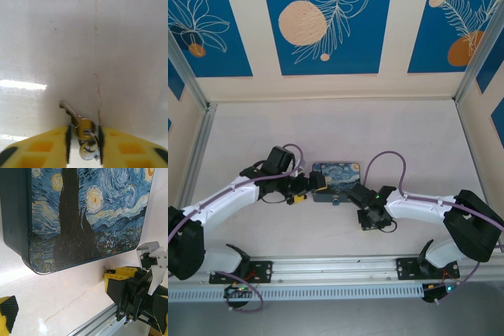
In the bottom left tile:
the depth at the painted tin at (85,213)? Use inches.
~4.7 inches
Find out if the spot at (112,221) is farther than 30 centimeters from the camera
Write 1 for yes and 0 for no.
0
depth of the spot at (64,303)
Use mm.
~243 millimeters
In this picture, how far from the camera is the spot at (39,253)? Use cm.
~9.9 centimeters
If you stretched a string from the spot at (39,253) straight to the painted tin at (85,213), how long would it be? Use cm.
~5.2 centimeters
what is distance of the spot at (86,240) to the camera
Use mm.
~128 millimeters
